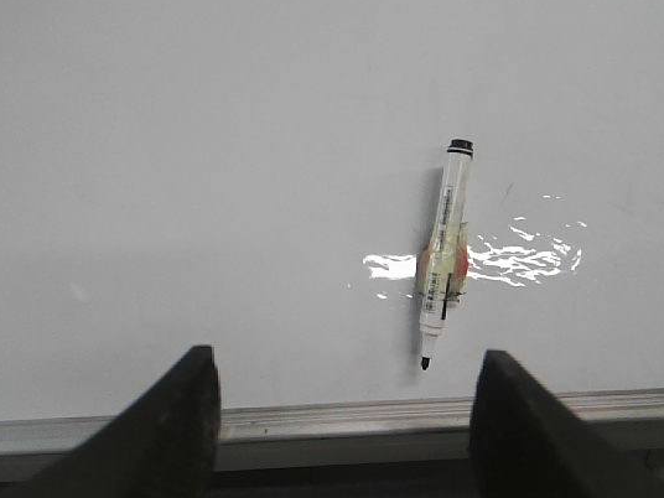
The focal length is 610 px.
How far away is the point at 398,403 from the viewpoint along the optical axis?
0.379 metres

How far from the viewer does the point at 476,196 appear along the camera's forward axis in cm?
38.2

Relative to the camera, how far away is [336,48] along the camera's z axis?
381mm

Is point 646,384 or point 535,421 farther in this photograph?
point 646,384

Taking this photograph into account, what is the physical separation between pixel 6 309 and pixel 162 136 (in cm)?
13.7

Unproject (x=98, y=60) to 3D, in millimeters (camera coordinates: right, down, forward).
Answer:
(-144, -117, 378)

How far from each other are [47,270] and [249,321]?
0.407 feet

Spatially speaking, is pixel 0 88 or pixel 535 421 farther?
pixel 0 88

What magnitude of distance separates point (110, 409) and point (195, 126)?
176 millimetres

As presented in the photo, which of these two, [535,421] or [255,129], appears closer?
[535,421]

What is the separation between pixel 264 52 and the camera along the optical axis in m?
0.380

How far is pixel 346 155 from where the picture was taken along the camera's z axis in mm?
380

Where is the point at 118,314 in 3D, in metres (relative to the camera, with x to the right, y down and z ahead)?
(-0.128, 0.039, 0.375)

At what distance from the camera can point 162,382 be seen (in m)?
0.095

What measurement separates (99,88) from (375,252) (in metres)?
0.198

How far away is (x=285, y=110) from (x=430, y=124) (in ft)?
0.301

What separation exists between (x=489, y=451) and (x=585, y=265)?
309 millimetres

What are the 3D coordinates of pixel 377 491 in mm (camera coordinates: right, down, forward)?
(34, 179, 466)

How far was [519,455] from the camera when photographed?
9.0 centimetres

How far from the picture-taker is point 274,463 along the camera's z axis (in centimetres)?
38.7

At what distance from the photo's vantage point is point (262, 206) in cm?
37.8
